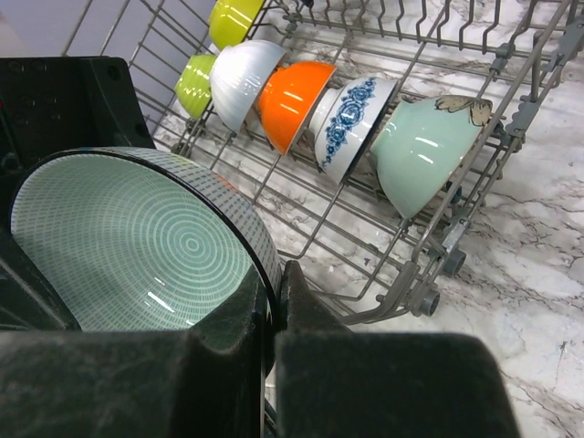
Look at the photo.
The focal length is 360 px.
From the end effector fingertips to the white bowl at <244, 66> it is thirty-three centimetres.
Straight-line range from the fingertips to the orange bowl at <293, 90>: twenty-eight centimetres.
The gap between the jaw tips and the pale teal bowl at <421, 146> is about eighteen centimetres.
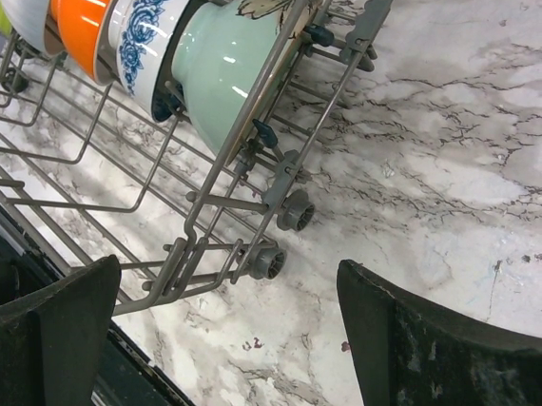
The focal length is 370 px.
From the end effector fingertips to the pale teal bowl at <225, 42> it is thirteen centimetres.
